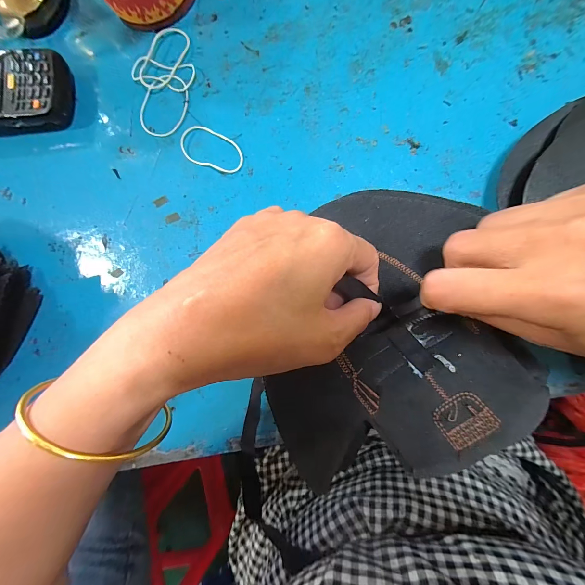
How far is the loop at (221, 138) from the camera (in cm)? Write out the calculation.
Endpoints: (180, 138), (244, 161)
True span: about 6.5 cm
Span in pixels = sqrt((244 - 180)^2 + (161 - 138)^2) = 68 px
Focal length: about 290 px
Distance from the camera = focal length * true span / span in pixels = 290 * 6.5 / 68 = 27.7 cm
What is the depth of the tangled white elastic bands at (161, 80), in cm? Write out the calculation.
Endpoints: (156, 33), (174, 133)
True span: about 10.0 cm
Span in pixels = sqrt((174 - 156)^2 + (133 - 33)^2) = 102 px
Distance from the camera = focal length * true span / span in pixels = 290 * 10.0 / 102 = 28.4 cm
